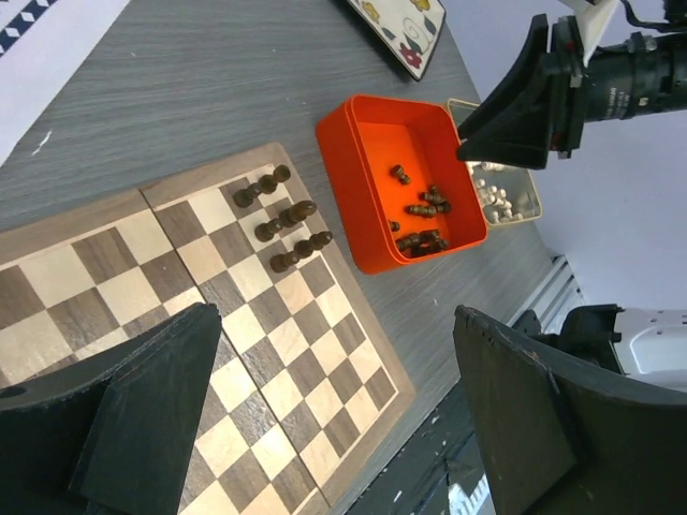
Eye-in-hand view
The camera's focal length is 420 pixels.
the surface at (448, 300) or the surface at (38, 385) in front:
The surface at (38, 385).
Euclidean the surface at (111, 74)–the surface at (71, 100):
1.6 inches.
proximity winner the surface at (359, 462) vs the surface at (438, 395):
The surface at (359, 462).
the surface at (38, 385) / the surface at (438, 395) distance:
18.1 inches.
